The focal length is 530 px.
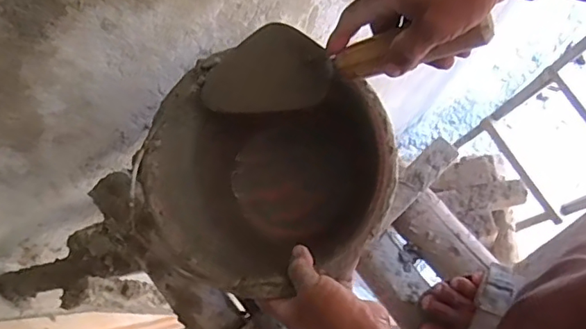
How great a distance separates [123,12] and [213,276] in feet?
0.881

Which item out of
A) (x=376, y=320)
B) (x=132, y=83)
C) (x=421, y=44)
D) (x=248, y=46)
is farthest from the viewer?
(x=132, y=83)

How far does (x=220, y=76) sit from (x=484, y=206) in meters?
0.412

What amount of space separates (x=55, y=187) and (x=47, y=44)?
28.6 centimetres

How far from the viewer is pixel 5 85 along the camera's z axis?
0.479 metres

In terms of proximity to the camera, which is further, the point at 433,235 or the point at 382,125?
the point at 433,235

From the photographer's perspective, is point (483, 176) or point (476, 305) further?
point (483, 176)

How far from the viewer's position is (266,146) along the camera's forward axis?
0.690 m

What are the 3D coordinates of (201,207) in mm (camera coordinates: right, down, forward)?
(-105, 49, 608)

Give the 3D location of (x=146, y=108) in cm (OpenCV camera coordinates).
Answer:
(-19.0, -7.3, 69.3)

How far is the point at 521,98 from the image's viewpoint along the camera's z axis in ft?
6.838

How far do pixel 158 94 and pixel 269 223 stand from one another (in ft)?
0.707

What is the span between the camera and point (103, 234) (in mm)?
755

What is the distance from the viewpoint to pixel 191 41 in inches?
24.93

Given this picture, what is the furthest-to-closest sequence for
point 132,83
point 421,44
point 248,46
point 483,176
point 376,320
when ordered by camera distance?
point 483,176, point 132,83, point 248,46, point 376,320, point 421,44

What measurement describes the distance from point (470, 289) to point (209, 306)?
317 mm

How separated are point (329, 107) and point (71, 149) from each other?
32.2cm

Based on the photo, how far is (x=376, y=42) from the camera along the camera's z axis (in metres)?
0.426

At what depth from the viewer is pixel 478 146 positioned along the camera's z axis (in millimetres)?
2707

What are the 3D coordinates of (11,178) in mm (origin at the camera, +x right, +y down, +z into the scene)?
(-330, 17, 624)

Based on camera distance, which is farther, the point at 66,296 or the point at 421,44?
the point at 66,296

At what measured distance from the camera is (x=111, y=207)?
0.712 meters

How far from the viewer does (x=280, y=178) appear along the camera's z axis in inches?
27.24
